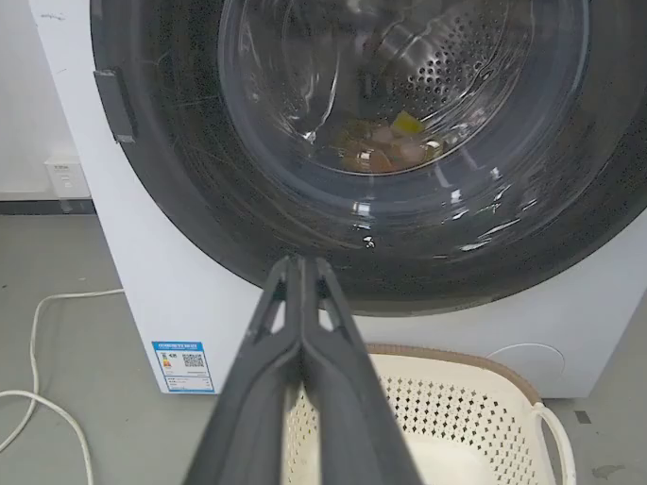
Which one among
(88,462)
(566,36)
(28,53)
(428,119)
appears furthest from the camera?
(28,53)

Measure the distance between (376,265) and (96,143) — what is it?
296mm

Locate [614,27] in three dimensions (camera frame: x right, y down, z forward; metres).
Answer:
(0.224, -0.165, 0.353)

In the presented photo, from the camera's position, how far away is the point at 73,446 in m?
0.63

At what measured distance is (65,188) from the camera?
3.556ft

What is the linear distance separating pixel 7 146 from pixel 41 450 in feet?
2.47

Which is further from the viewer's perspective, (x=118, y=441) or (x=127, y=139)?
(x=118, y=441)

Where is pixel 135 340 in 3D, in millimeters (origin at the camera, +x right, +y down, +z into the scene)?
(-328, 172, 791)

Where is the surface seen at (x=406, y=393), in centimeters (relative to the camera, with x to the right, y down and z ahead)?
(10.7, 19.6, 59.9)

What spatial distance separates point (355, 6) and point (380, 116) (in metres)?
0.10

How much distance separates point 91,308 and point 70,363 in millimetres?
135

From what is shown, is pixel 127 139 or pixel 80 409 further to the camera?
pixel 80 409

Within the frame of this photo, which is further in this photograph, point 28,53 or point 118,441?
point 28,53

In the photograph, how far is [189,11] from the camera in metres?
0.36

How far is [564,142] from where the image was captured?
1.337 feet

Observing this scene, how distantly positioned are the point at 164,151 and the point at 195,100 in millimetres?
53

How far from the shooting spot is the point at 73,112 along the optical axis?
0.42m

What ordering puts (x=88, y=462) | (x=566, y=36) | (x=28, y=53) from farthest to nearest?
(x=28, y=53) > (x=88, y=462) > (x=566, y=36)

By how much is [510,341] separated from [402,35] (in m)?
0.39

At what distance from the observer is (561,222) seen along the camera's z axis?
424 millimetres

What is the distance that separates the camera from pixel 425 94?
17.43 inches

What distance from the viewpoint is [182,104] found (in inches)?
15.63

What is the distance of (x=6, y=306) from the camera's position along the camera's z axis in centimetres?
87.6
